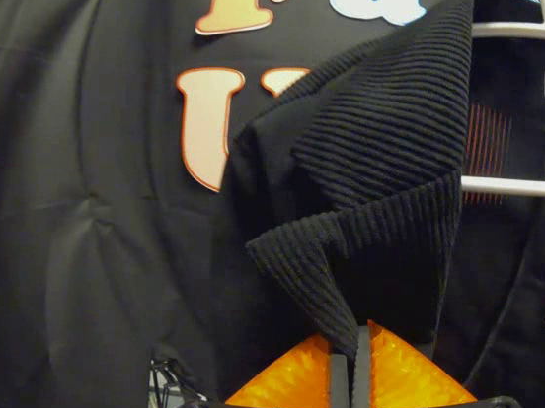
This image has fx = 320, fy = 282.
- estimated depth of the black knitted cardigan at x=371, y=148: 0.11 m
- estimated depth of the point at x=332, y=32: 0.59 m
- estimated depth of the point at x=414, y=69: 0.11 m
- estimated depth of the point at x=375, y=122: 0.11 m
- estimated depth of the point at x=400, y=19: 0.55 m
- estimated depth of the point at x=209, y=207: 0.75 m
